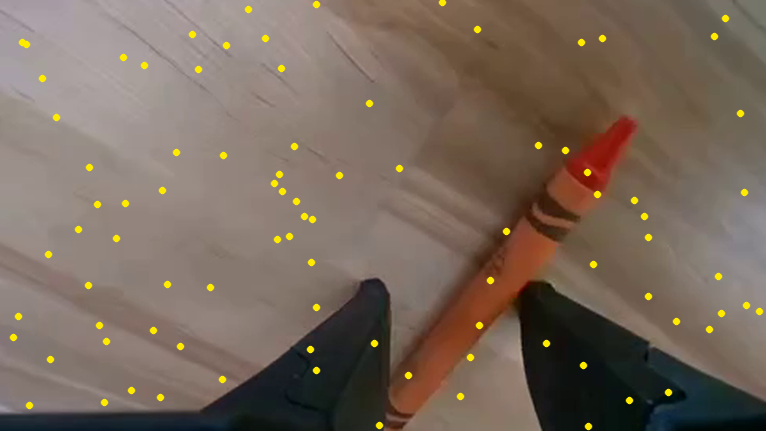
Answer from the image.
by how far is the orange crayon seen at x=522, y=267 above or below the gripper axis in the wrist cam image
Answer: Up 1.2 centimeters.
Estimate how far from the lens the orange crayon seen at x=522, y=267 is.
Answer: Roughly 9.9 centimeters.
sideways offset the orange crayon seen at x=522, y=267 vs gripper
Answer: Right 1.0 centimeters.
